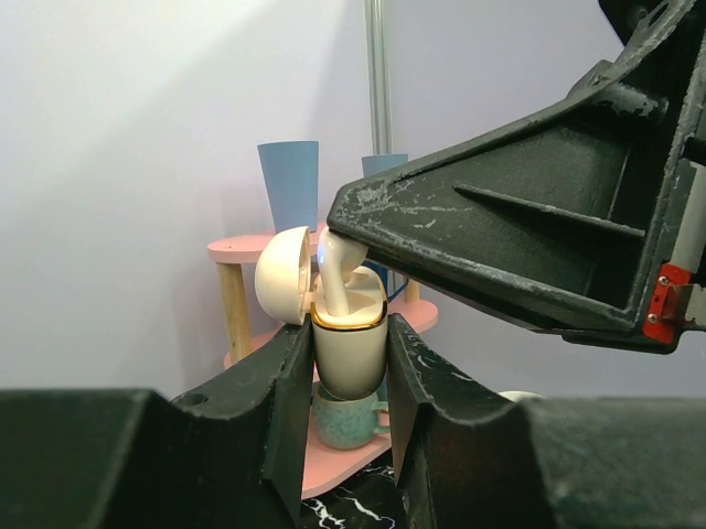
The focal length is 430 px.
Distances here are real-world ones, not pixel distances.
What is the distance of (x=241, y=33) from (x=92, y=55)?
0.236 metres

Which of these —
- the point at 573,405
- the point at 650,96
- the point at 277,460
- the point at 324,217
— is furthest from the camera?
the point at 324,217

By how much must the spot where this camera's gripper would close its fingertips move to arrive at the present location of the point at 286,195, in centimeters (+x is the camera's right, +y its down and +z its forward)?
(-9.4, -12.2, 45.5)

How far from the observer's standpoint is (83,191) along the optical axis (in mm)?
542

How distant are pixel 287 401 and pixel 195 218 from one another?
63.1cm

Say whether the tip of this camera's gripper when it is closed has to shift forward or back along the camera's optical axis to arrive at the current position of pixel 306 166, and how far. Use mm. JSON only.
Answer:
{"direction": "forward", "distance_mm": 449}

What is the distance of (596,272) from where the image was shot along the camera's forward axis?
0.381 ft

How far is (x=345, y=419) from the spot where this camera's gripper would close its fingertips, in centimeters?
52.4

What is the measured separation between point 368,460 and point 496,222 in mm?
610

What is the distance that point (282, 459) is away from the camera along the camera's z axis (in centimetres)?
7.8

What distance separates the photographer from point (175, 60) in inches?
24.09

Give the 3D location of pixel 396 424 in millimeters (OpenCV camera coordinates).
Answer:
(10, 37, 101)

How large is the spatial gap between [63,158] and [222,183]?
0.724 ft

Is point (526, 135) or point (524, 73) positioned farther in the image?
point (524, 73)

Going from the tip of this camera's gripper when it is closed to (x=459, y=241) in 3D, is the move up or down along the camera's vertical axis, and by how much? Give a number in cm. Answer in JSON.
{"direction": "up", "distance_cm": 2.6}

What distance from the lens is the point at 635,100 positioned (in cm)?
11.3

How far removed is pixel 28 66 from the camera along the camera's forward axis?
489 millimetres

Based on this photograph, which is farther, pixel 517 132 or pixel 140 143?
pixel 140 143

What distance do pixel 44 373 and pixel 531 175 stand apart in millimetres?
621

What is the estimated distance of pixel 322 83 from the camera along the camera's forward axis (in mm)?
820

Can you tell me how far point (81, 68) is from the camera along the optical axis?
0.526 m

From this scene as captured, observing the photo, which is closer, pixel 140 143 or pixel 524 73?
pixel 140 143

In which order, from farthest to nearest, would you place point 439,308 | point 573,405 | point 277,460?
point 439,308, point 277,460, point 573,405

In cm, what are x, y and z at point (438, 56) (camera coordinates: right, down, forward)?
(16.3, -41.2, 83.0)

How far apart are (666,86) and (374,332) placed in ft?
0.341

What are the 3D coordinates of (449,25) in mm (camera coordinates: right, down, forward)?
(179, -458, 803)

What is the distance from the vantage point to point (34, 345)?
0.521 metres
